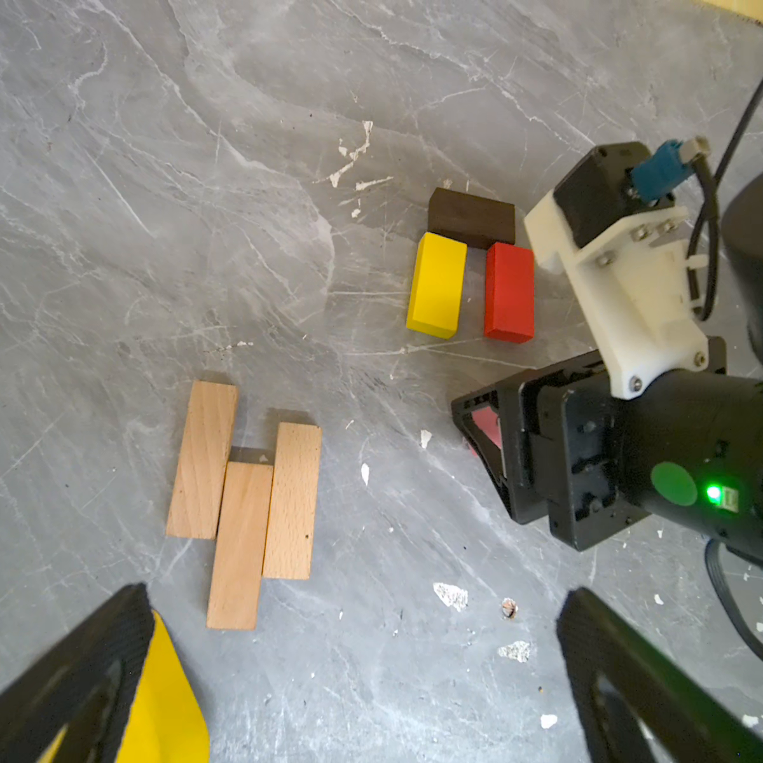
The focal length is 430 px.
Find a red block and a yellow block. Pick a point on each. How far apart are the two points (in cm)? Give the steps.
Red block: at (512, 261), depth ≈ 29.0 cm
Yellow block: at (435, 297), depth ≈ 27.2 cm
Gap in the image plane ≈ 6.1 cm
Depth gap = 29.0 − 27.2 = 1.8 cm
Distance = √(gap in the image plane² + depth gap²) = √(6.1² + 1.8²) = 6.4 cm
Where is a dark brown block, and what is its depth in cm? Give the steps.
Pixel: (469, 218)
Edge pixels: (428, 210), (514, 230)
Size in the image = √((514 − 428)² + (230 − 210)²) = 88 px
True size ≈ 6.3 cm
Depth = focal length × true size ÷ size in the image = 430 × 6.3 ÷ 88 = 30.8 cm
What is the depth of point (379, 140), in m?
0.31
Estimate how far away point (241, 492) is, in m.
0.23
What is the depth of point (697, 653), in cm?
26.8
